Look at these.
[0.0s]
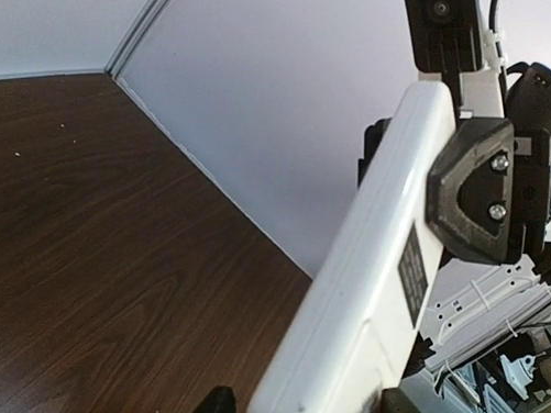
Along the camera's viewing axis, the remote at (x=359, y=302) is 0.07m out.
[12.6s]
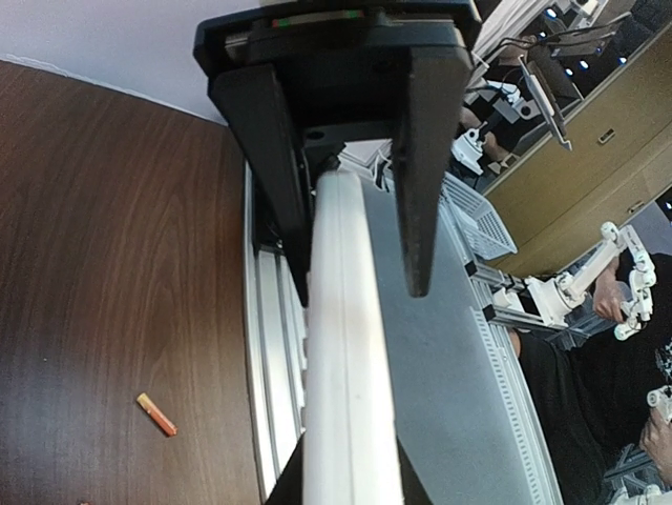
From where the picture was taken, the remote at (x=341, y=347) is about 0.07m away.
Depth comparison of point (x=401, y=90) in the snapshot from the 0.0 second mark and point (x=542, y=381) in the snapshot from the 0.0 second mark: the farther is point (x=542, y=381) in the snapshot from the 0.0 second mark.
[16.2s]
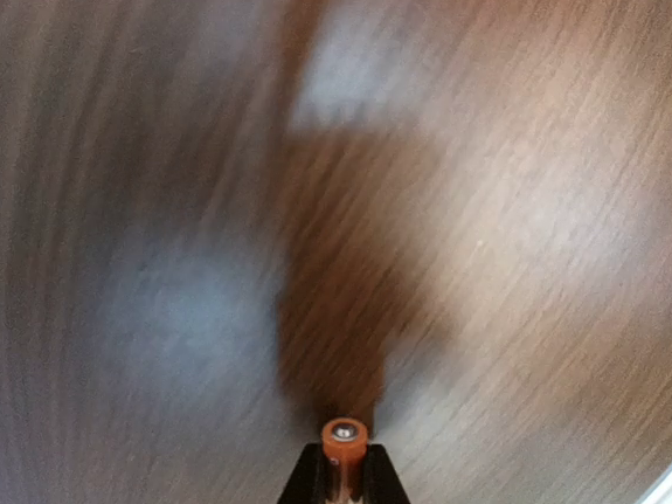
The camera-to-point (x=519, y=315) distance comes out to 0.09m.
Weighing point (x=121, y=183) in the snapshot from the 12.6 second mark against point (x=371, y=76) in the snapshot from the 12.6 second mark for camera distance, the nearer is point (x=371, y=76) in the snapshot from the 12.6 second mark.
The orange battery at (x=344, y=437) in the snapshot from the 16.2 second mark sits 0.08m from the camera.
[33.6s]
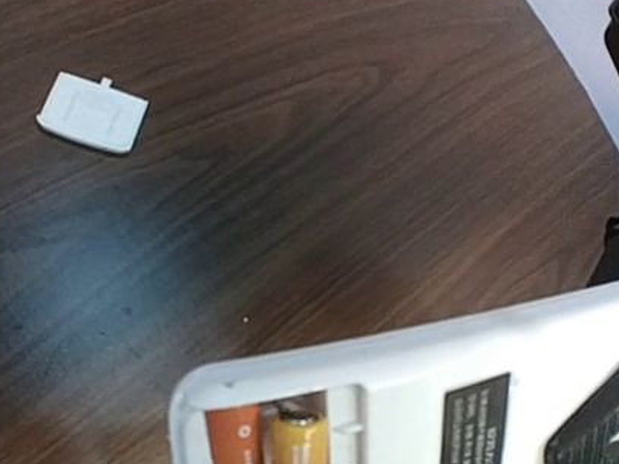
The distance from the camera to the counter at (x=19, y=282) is 0.20m.
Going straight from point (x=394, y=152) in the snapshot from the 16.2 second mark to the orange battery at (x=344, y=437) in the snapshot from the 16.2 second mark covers 0.06m.
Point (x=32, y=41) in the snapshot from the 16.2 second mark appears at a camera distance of 0.07m.
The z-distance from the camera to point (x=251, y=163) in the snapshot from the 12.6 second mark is 0.10m.
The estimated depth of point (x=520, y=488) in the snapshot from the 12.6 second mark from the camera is 0.45m.
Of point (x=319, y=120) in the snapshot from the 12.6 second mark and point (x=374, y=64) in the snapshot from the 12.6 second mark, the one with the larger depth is point (x=319, y=120) in the snapshot from the 12.6 second mark.
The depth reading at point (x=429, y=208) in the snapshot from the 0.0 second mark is 0.10m.
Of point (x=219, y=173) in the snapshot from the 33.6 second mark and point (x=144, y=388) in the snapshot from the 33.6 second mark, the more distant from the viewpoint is point (x=219, y=173) in the snapshot from the 33.6 second mark.
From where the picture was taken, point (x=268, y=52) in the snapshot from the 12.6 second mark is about 0.09m away.
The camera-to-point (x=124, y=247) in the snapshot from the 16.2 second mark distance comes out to 0.09m.
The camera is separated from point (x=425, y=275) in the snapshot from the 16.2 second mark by 0.09m.
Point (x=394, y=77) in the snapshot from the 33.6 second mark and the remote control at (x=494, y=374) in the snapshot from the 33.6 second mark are 0.27m apart.
